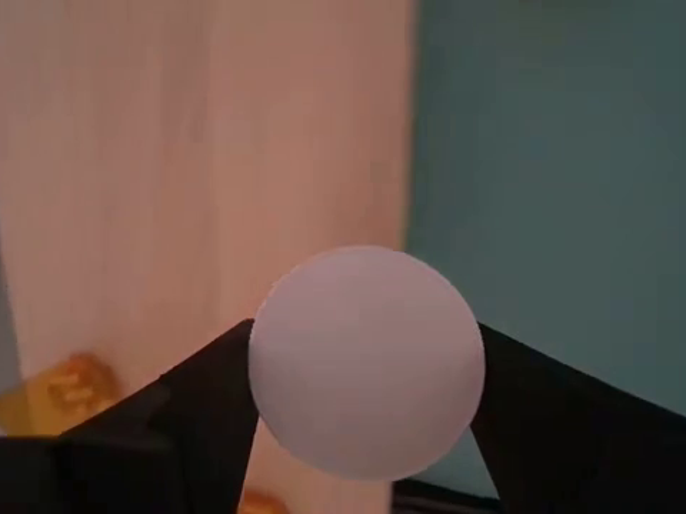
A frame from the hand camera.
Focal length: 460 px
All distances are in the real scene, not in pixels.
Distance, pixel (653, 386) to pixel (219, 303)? 28.3 cm
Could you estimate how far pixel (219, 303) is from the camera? 19.7 cm
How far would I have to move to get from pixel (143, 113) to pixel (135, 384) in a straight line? 12.6 cm
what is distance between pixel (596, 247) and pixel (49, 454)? 31.7 cm
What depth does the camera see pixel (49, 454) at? 3.4 cm
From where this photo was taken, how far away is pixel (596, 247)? 29.5 cm
